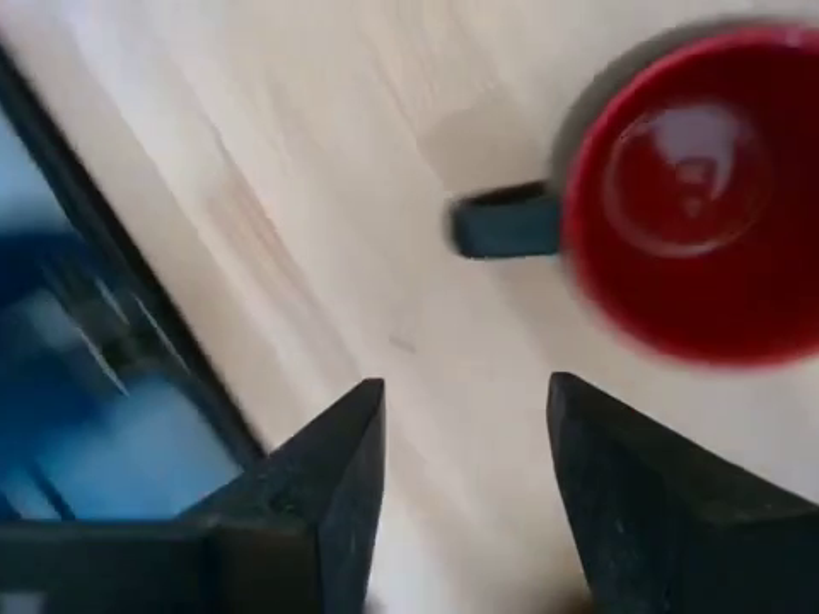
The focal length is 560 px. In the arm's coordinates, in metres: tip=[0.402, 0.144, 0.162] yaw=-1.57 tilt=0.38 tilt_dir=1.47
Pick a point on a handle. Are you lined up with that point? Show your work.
Handle: at (505, 222)
Where the gripper would land: (575, 243)
Gap right in the picture ≈ -0.029 m
Gap up in the picture ≈ 0.010 m
Picture right, in the arm's axes = (cos(yaw), sin(yaw)) = (cos(-1.57), sin(-1.57)) = (0.001, -1.000)
Picture up, in the arm's axes = (-sin(yaw), cos(yaw)) = (1.000, 0.001)
Move = gap right · picture right + gap up · picture up = -0.029 · (0.001, -1.000) + 0.010 · (1.000, 0.001) = (0.010, 0.029) m
New position = tip + move = (0.402, 0.144) + (0.010, 0.029) = (0.412, 0.173) m
Length of the move = √(0.010² + 0.029²) = 0.031 m
Lined up (within 0.02 m)? 0.031 ≥ 0.02, so no
